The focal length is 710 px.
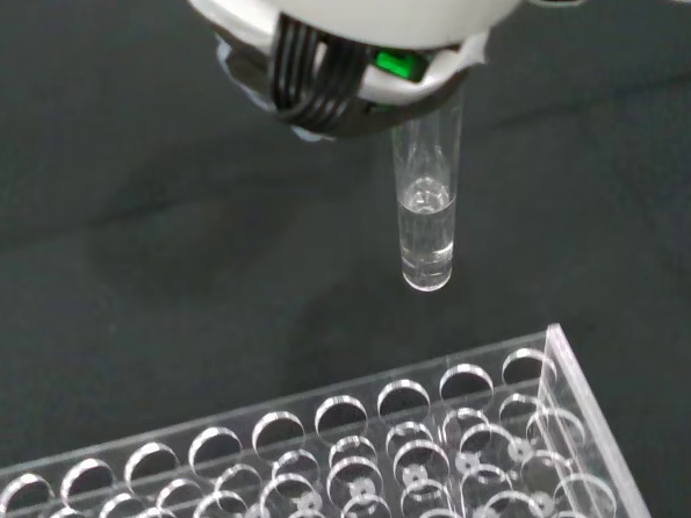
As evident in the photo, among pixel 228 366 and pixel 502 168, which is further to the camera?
pixel 502 168

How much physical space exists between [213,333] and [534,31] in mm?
310

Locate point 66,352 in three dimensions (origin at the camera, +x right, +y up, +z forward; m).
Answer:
(-0.150, -0.050, 0.383)

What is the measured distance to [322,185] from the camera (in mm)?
436

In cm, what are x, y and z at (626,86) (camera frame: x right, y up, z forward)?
(17.7, 10.9, 45.4)

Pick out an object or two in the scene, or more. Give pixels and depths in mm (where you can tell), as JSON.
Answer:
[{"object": "clear test tube", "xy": [427, 208]}, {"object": "rack", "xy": [316, 462], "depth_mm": 317}]

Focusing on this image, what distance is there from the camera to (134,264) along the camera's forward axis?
1.366ft

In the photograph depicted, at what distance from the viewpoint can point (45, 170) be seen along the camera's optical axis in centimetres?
48.0

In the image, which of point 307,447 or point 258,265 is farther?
point 258,265

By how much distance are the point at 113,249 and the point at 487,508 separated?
0.261m

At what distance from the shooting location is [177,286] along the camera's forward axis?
1.316ft

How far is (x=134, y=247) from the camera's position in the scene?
16.71 inches

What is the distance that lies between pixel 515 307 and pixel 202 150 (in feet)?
0.764

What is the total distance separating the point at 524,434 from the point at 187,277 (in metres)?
0.204

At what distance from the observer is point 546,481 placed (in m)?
0.298

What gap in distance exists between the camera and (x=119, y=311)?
39.6 cm

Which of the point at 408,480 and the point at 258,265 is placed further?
the point at 258,265

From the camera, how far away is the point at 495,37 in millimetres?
505
